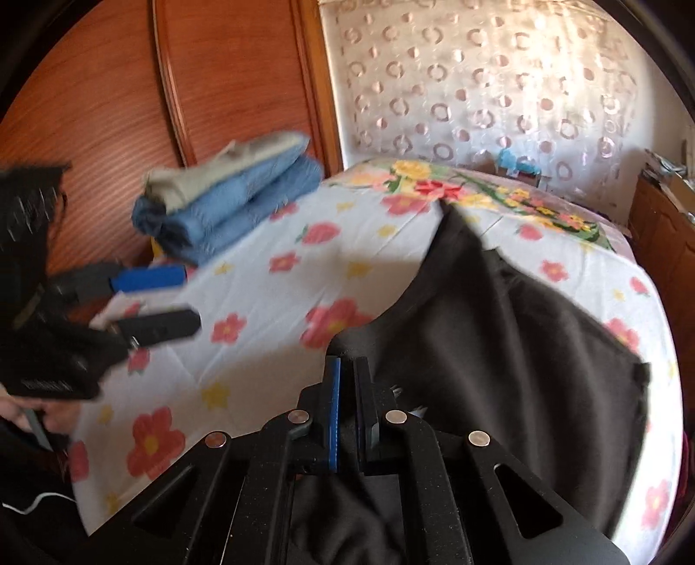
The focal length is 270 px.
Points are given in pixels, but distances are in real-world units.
Based on this photo, what's the distance between the point at (389, 185) and the point at (161, 235)? Round it. Write numbers in words.
Ninety-four centimetres
Range to the point at (541, 213)? Round it. Write numbers in words.
Eighty-two centimetres
Find the real distance, not the image one, between the point at (264, 214) and the point at (281, 118). Round it. Write numbers in words.
Eighty-six centimetres
Which of these is closer to the viewer: the point at (546, 138) or the point at (281, 118)?
The point at (281, 118)
So how far away from us is the point at (285, 142) in this picture? Round it. Write numbers in words.
Thirty-three centimetres
What's the spatial distance between the point at (285, 142) and the point at (541, 213)? Round it. Write numbers in words.
Ninety-nine centimetres
I'd like the distance from the camera to the point at (264, 214). Round it. Write numbers in words.
Thirty-three centimetres
